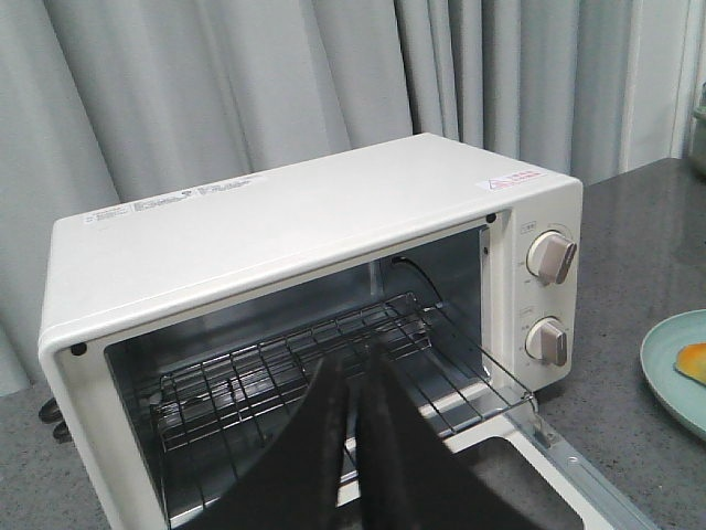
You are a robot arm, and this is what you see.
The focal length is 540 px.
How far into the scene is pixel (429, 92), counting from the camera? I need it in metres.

0.721 metres.

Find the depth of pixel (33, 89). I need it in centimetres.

49.6 centimetres.

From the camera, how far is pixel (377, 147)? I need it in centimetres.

50.9 centimetres.

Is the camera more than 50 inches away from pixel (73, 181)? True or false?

False.

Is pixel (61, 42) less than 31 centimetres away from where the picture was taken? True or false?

False.

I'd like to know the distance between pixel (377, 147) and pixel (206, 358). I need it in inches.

10.1 inches.

